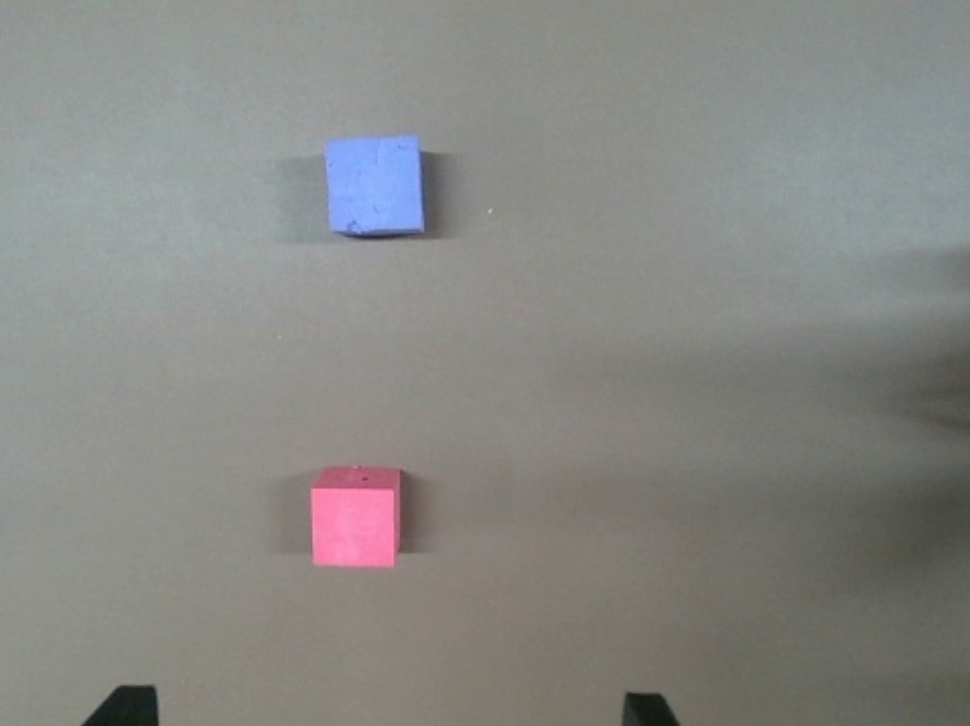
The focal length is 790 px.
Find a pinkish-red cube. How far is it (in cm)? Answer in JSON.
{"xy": [356, 497], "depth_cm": 56.3}
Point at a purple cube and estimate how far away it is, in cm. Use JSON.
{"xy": [374, 173], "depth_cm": 51.6}
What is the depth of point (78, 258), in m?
0.59
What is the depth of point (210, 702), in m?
0.66
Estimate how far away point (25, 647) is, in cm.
65.3
